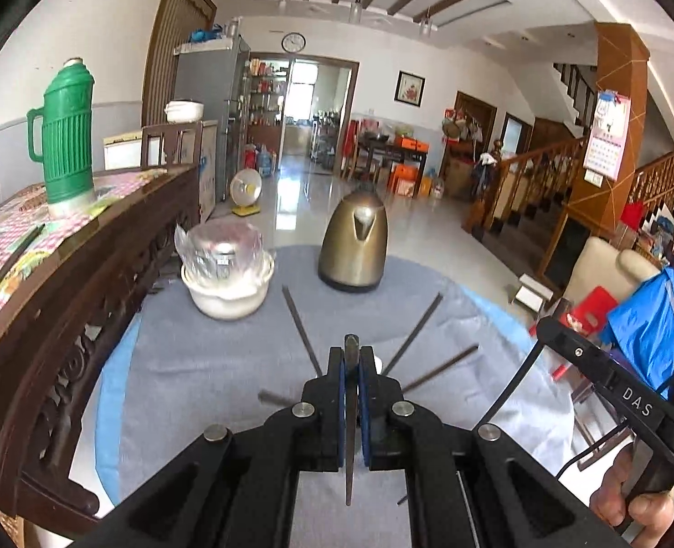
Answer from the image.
(1) Give the depth of point (369, 202) relative to the camera. Answer in metres. Tell me briefly.
Solution: It's 0.55m away.
(2) Estimate the camera's range to point (528, 91). Answer in metres. Tell me briefly.
Solution: Estimated at 3.54m.
(3) How far does point (445, 86) lie from the point of view of this shot? Answer in metres. Tell me briefly.
Solution: 3.76m.
